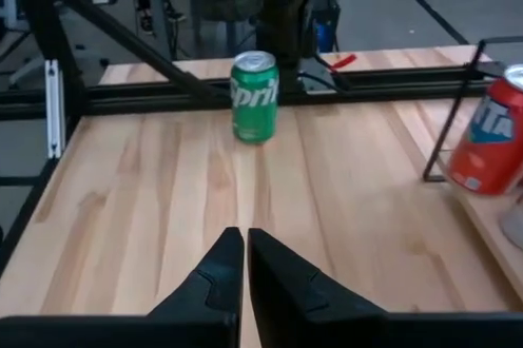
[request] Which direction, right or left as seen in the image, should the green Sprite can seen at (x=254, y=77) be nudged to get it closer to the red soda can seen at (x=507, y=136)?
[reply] right
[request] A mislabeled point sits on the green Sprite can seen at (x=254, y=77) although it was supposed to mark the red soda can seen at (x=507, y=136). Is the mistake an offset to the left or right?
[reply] left
